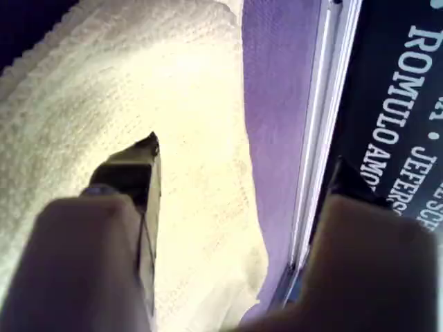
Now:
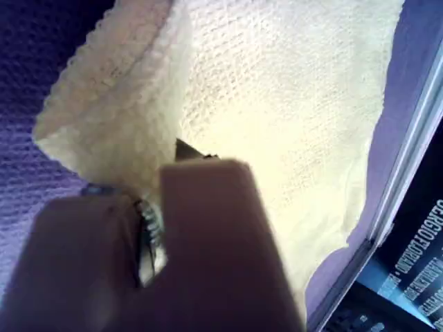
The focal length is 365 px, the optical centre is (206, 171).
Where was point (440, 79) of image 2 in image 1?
[318, 122]
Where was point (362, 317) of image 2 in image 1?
out of view
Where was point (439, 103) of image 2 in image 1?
[322, 142]
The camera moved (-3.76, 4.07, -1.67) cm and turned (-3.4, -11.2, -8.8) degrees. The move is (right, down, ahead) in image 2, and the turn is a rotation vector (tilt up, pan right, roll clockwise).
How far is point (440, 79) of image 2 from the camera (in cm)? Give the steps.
Same point in image 1: (318, 122)
Lens distortion: small
Without the rotation = (318, 122) rotated by (3.4, 11.2, 8.8) degrees = (412, 120)
Disparity in y = 120 − 79 = 41 px
Pixels from centre = 120 − 171 = -51 px
Depth = (focal length × move down − pixels from centre × move ahead) / disparity = (365 × 4.07 − (-51) × (-1.67)) / 41 = (1485.55 − 85.17) / 41 = 1400.38 / 41 = 34.2 cm
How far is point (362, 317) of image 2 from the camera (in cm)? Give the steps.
Same point in image 1: out of view, so can't triangulate
Depth by eye ≈ 95.4 cm
